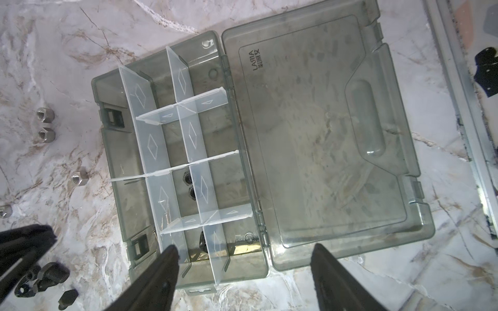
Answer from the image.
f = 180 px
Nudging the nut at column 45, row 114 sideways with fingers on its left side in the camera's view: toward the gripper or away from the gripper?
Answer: toward the gripper
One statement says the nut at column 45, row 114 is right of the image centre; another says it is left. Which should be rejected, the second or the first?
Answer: the first
